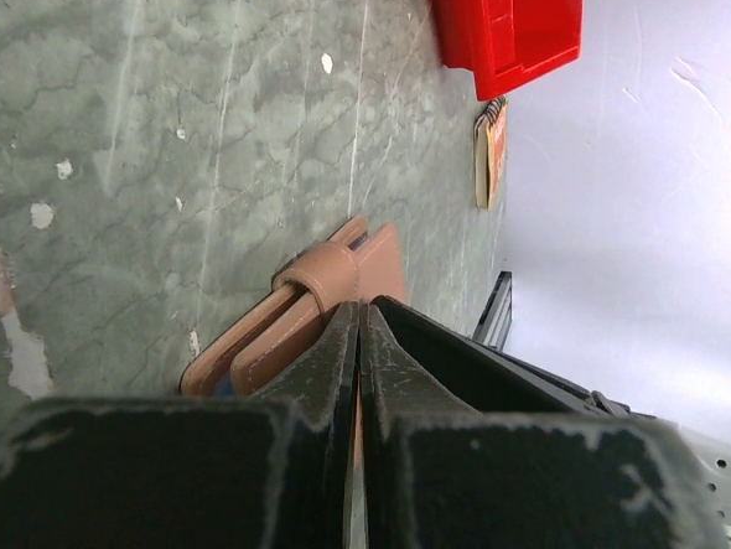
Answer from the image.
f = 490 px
What direction, left or right, puts the gripper in line with the card holder at column 293, row 316?
1) left 2) right
Answer: 1
